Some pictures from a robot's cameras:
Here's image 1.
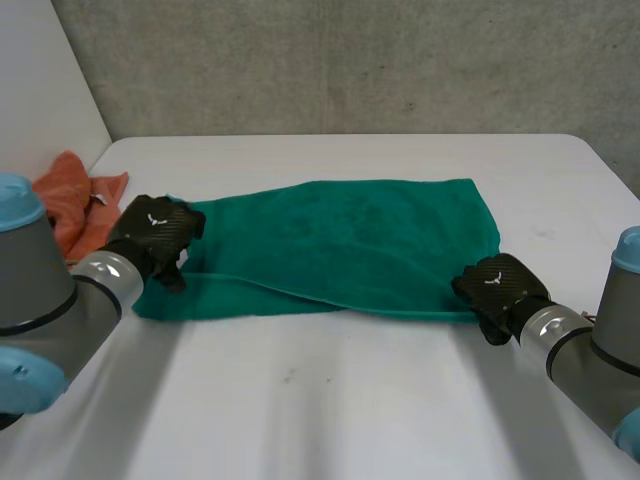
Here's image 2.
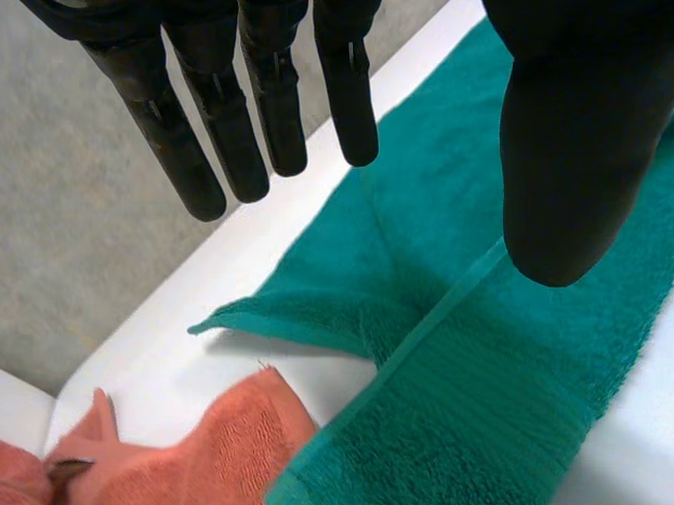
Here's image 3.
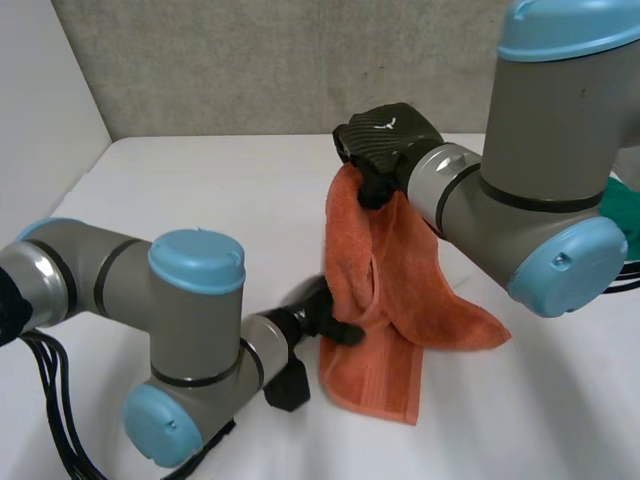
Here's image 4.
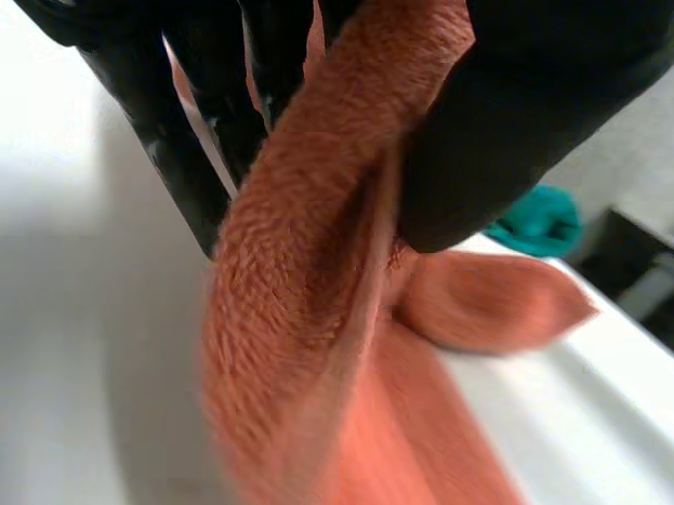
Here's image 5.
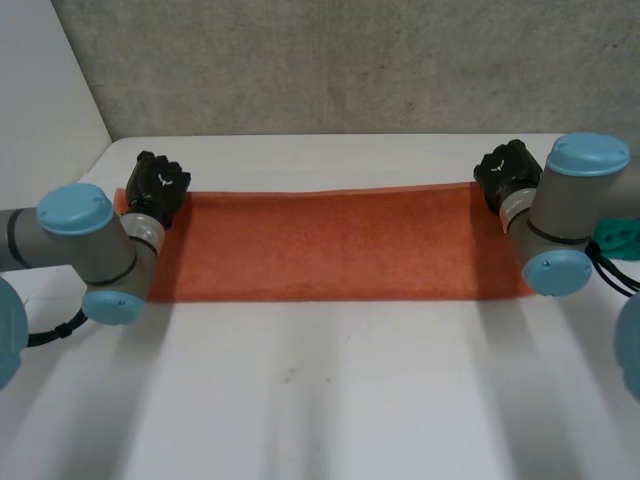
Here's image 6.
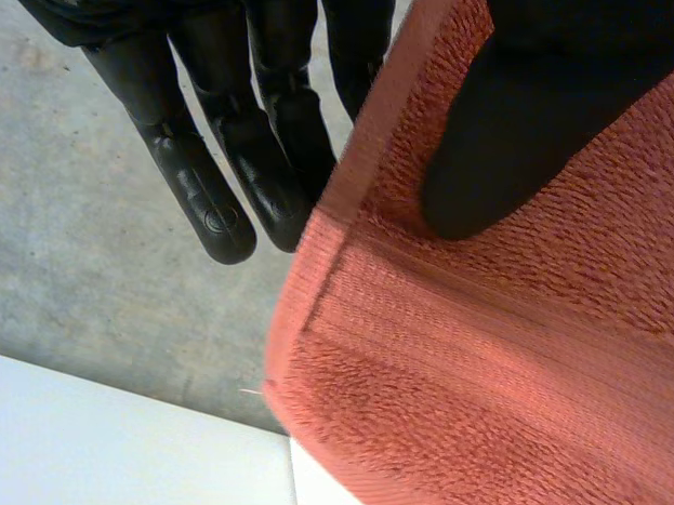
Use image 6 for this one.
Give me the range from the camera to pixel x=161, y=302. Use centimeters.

50.4 centimetres or so.

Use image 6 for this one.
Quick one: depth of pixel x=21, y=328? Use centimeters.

Depth: 48.0 centimetres.

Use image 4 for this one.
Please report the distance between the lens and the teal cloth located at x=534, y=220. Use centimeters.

53.1 centimetres from the camera.

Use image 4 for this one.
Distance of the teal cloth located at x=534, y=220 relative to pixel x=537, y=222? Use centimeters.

approx 0.5 centimetres

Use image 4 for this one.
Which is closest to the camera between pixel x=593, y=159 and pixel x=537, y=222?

pixel x=537, y=222

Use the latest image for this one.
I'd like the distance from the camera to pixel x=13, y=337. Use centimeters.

It's about 48.1 centimetres away.

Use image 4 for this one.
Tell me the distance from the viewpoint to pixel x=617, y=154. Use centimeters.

Around 130.1 centimetres.

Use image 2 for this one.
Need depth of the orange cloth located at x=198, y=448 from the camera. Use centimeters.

Roughly 23.7 centimetres.

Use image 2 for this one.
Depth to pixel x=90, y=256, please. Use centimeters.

59.6 centimetres from the camera.

